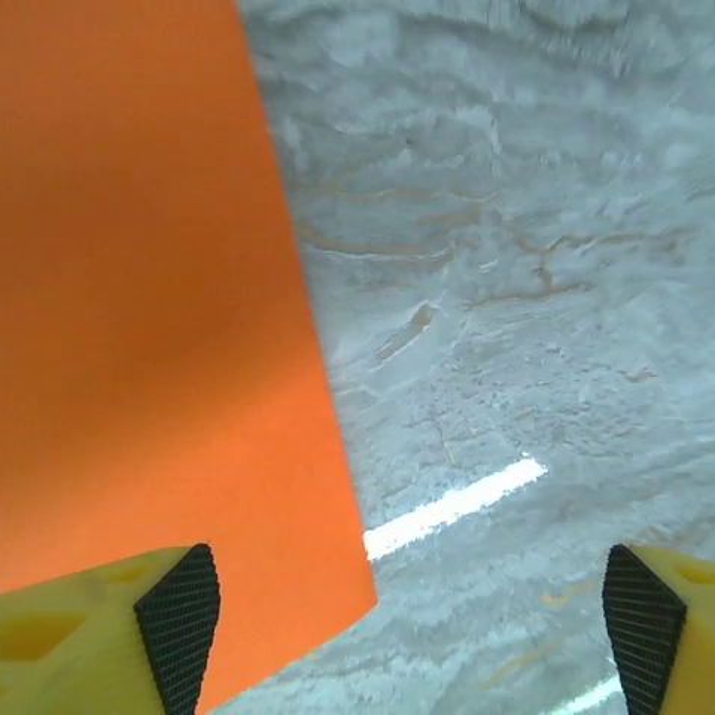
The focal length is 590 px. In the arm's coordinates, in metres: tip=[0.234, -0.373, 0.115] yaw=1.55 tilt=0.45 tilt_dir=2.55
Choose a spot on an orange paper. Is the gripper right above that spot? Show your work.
Orange paper: at (124, 391)
Spot straight below the gripper: (332, 445)
Offset right in the picture ≈ -0.061 m
Offset up in the picture ≈ 0.020 m
Picture right, in the arm's axes = (cos(yaw), sin(yaw)) = (cos(1.55), sin(1.55)) = (0.021, 1.000)
Picture up, in the arm's axes = (-sin(yaw), cos(yaw)) = (-1.000, 0.021)
Move = offset right * picture right + offset up * picture up = -0.061 * (0.021, 1.000) + 0.020 * (-1.000, 0.021) = (-0.021, -0.061) m
Target = tip + move = (0.234, -0.373) + (-0.021, -0.061) = (0.213, -0.434) m
Length of the move = sqrt((-0.021)^2 + (-0.061)^2) = 0.065 m
Lined up (within 0.02 m)? 0.065 >= 0.02, so no
